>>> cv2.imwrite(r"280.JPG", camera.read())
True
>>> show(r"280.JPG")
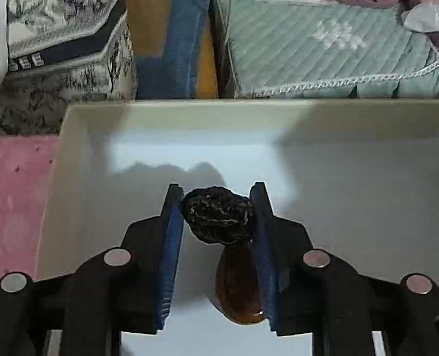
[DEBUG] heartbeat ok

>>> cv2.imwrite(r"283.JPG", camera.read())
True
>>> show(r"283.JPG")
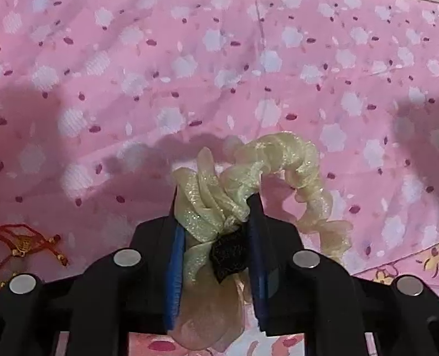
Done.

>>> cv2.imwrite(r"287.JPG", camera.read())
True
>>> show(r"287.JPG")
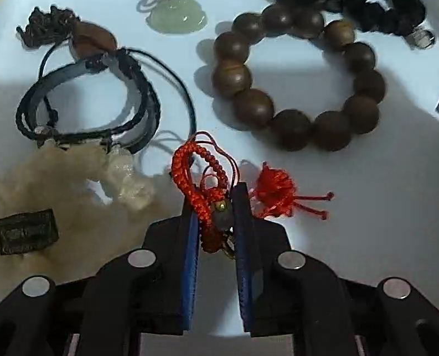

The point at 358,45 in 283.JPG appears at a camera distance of 207 mm.
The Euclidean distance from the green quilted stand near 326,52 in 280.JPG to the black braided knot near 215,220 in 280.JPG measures 566 mm.
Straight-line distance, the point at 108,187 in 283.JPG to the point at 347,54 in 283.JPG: 166 mm.
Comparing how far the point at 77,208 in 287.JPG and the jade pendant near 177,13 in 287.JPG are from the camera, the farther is the jade pendant near 177,13 in 287.JPG.
